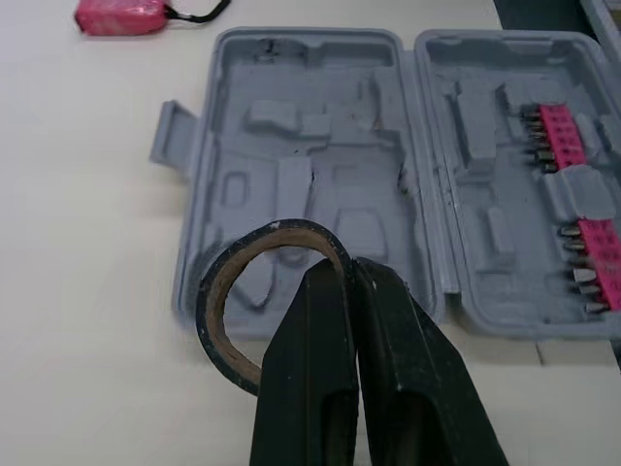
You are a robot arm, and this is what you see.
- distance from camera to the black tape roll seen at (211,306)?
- 3.2 in.
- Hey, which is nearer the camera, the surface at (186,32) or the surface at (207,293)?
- The surface at (207,293).
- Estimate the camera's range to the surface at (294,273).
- 7.3 in.
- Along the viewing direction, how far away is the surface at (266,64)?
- 10.1 in.
